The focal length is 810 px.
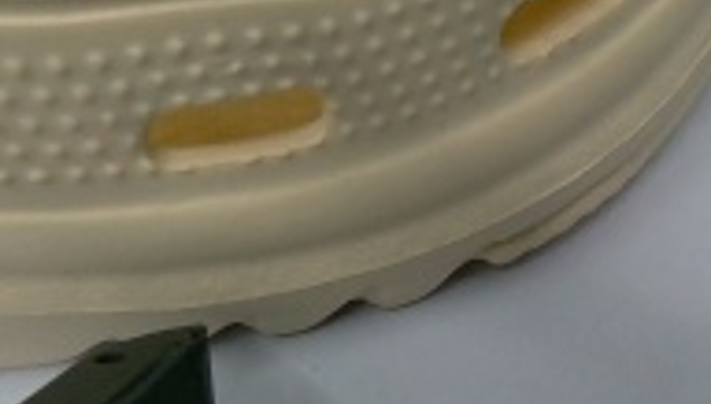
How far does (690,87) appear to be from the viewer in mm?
108

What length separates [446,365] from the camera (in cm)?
10.4

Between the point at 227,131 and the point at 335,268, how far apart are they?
0.02 meters

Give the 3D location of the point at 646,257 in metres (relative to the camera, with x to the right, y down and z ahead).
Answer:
(0.040, 0.007, 0.107)

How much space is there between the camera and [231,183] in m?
0.09

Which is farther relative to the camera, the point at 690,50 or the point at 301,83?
the point at 690,50

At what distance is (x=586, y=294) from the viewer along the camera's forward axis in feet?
0.35

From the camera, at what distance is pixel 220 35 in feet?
0.26

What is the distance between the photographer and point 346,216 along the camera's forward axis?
9.1 centimetres

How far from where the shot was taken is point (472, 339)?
10.6 centimetres

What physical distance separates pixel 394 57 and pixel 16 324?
0.171ft

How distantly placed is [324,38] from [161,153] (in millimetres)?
21

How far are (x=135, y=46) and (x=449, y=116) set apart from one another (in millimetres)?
32

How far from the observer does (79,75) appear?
0.259 feet

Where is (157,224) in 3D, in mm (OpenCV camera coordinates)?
(-20, 3, 89)

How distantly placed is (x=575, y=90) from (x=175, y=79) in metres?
0.04

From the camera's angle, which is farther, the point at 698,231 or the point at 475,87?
the point at 698,231

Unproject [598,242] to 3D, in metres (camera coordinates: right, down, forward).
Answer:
(0.034, 0.005, 0.110)

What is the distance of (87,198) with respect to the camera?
88 millimetres

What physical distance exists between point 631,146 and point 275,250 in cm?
4.8
